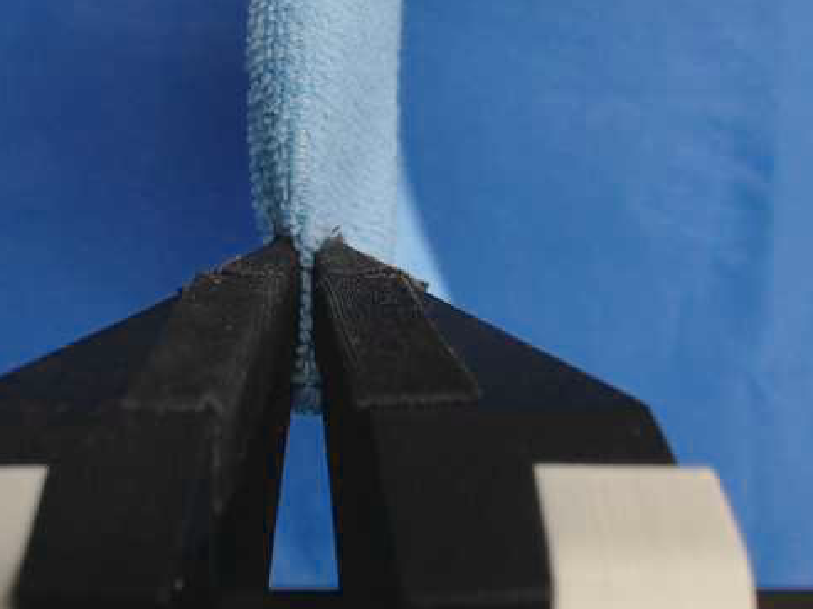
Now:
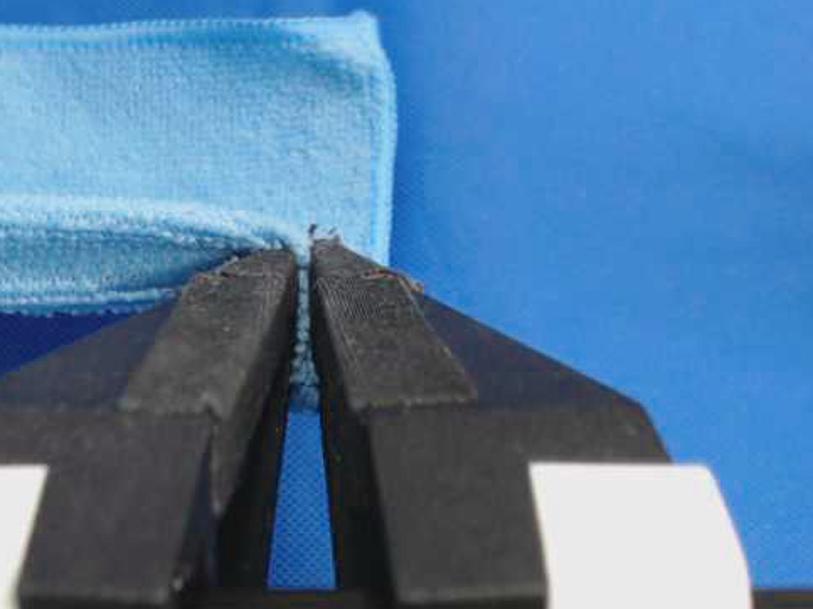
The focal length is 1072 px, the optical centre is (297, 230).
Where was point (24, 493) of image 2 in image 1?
on the gripper
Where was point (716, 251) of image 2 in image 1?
out of view
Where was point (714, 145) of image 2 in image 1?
out of view
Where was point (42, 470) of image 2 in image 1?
on the gripper
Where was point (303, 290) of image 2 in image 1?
moved
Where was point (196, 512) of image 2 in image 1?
on the gripper
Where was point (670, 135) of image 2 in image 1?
out of view
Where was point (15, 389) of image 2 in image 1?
on the gripper
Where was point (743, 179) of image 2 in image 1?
out of view
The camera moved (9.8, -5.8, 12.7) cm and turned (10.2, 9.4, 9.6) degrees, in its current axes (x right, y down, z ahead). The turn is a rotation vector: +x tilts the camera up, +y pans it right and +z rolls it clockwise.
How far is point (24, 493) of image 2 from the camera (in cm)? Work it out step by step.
In image 1: it moves with the camera, so can't triangulate
Depth ≈ 7.8 cm
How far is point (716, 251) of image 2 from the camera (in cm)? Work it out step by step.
In image 1: out of view, so can't triangulate
Depth ≈ 21.5 cm
